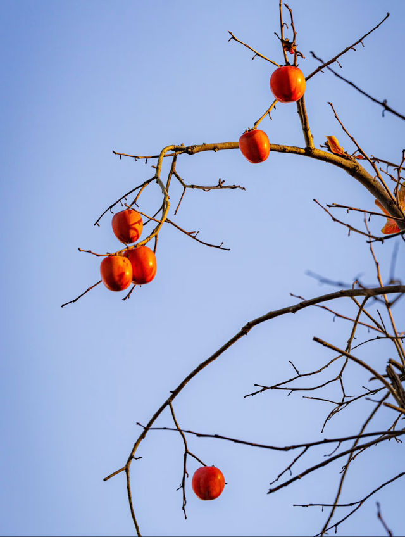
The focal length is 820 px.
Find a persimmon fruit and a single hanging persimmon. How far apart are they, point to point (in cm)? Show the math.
Persimmon fruit: at (288, 83), depth ≈ 158.3 cm
Single hanging persimmon: at (142, 264), depth ≈ 141.0 cm
Difference in the image plane ≈ 44.3 cm
Depth difference = 158.3 - 141.0 = 17.3 cm
Total distance = √(difference in the image plane² + depth difference²) = √(44.3² + 17.3²) = 47.6 cm
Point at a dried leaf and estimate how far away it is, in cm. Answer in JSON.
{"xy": [390, 221], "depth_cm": 156.5}
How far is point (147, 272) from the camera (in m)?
1.421
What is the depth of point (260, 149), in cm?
157.2
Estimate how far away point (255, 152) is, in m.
1.577
